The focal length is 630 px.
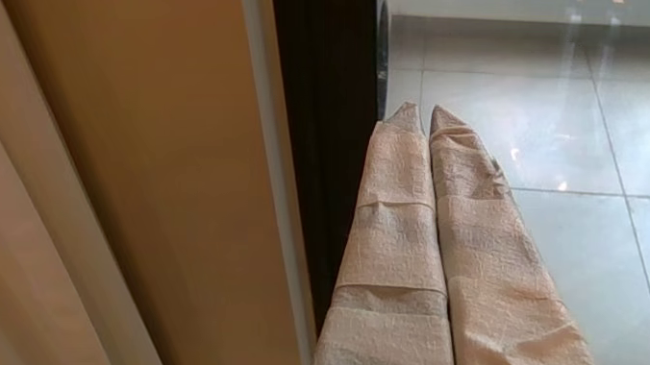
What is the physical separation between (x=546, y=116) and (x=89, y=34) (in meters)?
1.39

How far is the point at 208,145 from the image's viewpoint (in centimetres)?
64.4

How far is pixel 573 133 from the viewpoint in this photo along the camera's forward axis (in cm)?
164.5

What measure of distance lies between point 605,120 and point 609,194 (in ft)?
0.87

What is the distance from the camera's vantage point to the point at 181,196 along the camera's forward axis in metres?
0.70

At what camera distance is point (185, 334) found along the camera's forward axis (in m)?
0.89

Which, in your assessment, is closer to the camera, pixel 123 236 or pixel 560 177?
pixel 123 236

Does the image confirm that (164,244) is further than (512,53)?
No

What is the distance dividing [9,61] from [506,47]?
63.99 inches

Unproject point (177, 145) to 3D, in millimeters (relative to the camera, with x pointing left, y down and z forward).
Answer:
(148, -37, 650)

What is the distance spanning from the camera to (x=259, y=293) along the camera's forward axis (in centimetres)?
81.1

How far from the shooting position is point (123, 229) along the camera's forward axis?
0.75 m

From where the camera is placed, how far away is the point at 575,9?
1855 mm

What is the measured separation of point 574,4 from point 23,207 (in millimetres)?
1725

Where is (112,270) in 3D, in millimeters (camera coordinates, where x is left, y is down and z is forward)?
(225, 95, 690)

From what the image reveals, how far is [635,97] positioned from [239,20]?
4.925 feet

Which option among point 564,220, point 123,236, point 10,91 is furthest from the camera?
point 564,220

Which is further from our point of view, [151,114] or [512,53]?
[512,53]

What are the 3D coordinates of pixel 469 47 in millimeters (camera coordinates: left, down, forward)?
(-451, -415, 1910)

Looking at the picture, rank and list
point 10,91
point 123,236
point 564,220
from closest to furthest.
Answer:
point 10,91 < point 123,236 < point 564,220

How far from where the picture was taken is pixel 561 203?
1504mm

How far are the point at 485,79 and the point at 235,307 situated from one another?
1231 mm

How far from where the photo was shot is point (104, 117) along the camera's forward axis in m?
0.64
